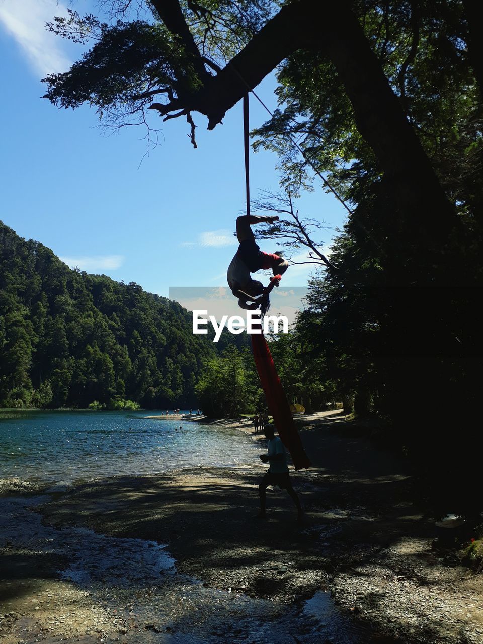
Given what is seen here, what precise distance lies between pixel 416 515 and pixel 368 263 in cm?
1274

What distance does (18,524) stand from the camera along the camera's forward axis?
1060cm

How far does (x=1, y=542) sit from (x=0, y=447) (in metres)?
27.9

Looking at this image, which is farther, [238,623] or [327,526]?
[327,526]

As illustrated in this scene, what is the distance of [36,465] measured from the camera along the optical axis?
23875mm

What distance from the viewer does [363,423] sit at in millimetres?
30641

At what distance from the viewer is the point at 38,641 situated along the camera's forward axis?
15.3ft

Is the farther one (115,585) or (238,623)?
(115,585)

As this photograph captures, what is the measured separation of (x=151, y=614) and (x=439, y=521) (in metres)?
4.01

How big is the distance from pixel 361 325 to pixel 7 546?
794 centimetres

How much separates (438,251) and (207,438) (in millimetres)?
41022

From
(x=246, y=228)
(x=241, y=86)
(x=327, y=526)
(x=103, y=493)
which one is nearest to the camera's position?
(x=246, y=228)

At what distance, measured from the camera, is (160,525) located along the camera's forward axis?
32.3ft

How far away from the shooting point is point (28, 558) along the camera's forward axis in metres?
7.75

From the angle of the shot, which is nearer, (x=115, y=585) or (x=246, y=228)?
(x=246, y=228)

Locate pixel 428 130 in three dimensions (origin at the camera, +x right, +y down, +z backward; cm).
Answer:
(539, -552, -1344)

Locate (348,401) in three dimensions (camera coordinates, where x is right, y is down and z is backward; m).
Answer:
(10.47, 7.77, -45.50)

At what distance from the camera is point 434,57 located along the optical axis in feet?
37.8

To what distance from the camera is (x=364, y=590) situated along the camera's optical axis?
5914 millimetres

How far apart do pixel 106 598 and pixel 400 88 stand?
1134cm

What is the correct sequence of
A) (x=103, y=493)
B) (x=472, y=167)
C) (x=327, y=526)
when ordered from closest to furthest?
1. (x=327, y=526)
2. (x=472, y=167)
3. (x=103, y=493)

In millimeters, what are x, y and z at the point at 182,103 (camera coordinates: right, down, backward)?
(-1065, -3930, -8414)

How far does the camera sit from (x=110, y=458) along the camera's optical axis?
93.7ft
